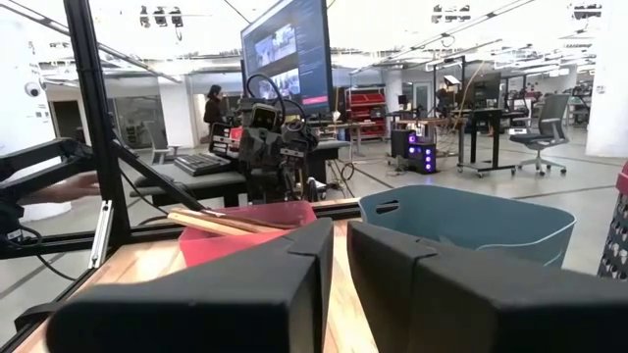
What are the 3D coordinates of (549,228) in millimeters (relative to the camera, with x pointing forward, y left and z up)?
(442, -329, -72)

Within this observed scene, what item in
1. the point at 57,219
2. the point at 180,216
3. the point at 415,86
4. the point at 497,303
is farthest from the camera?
the point at 415,86

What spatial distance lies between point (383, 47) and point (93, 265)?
17.827 feet

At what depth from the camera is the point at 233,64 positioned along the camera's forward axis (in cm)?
505.4

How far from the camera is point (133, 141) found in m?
4.944

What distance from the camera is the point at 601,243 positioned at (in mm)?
2432

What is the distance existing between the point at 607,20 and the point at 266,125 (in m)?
6.117

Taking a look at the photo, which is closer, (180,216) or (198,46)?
(180,216)

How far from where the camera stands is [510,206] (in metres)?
0.492

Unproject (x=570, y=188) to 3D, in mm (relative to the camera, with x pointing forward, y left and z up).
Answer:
(3719, -3023, -130)

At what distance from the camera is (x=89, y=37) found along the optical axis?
63.8 cm

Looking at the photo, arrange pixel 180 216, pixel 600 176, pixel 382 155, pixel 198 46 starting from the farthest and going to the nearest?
1. pixel 382 155
2. pixel 198 46
3. pixel 600 176
4. pixel 180 216

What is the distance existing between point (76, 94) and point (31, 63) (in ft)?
3.585

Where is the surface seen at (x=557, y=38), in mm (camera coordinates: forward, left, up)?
(5032, -3887, 2220)

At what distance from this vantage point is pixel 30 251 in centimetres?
70.2

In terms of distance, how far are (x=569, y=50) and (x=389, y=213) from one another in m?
6.330

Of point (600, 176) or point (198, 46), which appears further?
point (198, 46)

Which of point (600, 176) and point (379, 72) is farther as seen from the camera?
point (379, 72)

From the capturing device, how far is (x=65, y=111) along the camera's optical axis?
179.82 inches

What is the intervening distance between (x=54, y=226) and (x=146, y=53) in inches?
110.33

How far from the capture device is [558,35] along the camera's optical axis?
5.017 meters

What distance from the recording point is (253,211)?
740 mm

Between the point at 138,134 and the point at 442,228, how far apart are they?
209.78 inches
